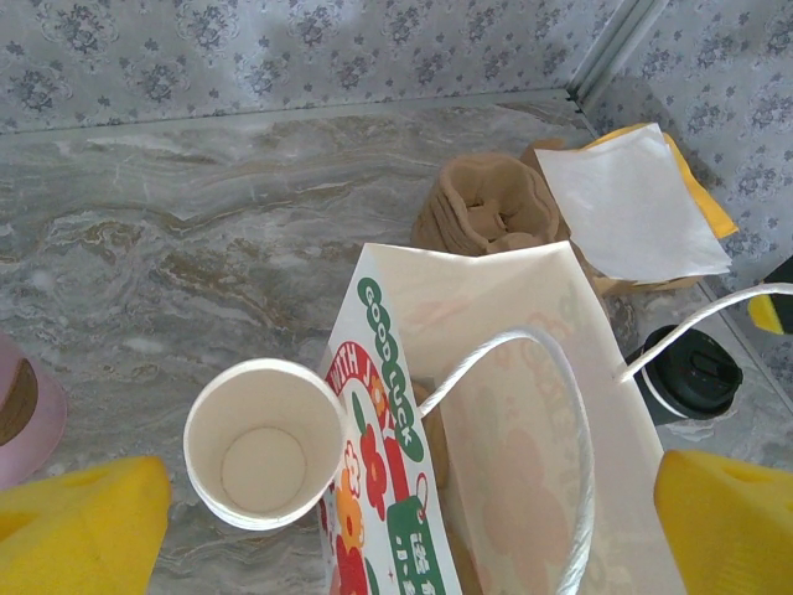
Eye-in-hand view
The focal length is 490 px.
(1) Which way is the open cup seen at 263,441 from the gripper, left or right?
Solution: From what I can see, left.
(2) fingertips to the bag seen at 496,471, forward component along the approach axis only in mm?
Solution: About 184 mm along the axis.
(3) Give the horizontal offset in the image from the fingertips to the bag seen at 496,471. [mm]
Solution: 62 mm right, more or less.
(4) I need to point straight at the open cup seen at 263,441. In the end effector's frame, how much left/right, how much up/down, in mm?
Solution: Shift 108 mm left and 183 mm down.
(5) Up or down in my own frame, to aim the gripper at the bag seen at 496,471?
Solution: Move the gripper down.
